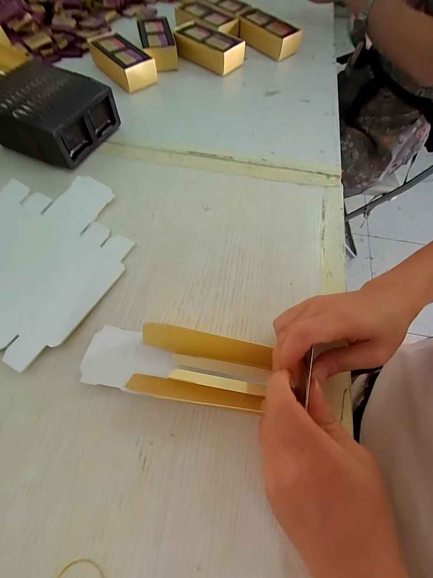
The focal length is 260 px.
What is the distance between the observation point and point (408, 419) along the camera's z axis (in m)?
0.234

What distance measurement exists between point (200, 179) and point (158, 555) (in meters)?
0.364

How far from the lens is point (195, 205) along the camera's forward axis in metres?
0.315

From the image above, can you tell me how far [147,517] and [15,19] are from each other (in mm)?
735

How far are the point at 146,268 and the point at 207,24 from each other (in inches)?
19.22

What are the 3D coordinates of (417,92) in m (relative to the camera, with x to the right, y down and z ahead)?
(0.447, -0.435, 0.570)

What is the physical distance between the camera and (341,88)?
2.173 ft

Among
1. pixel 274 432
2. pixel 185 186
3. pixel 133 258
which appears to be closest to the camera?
pixel 274 432

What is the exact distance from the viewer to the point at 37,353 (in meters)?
0.227

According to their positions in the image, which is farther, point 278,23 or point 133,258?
point 278,23

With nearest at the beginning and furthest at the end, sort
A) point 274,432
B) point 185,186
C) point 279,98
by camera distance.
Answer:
point 274,432 < point 185,186 < point 279,98

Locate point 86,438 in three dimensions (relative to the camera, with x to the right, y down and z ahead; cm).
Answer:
(-10.5, 12.0, 20.7)

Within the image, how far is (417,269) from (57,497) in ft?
1.169

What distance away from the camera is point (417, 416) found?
0.224 meters

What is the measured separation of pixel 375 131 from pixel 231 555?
824 mm

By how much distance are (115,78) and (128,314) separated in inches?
16.22

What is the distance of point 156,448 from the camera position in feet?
0.669

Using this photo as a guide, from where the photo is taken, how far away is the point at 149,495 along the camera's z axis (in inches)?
7.56

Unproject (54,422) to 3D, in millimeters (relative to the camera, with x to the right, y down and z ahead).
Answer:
(-133, 109, 211)

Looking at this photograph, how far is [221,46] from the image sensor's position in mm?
421

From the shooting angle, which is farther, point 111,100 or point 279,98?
point 279,98

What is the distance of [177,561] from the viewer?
0.586 ft

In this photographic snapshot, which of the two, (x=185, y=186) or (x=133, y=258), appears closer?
(x=133, y=258)
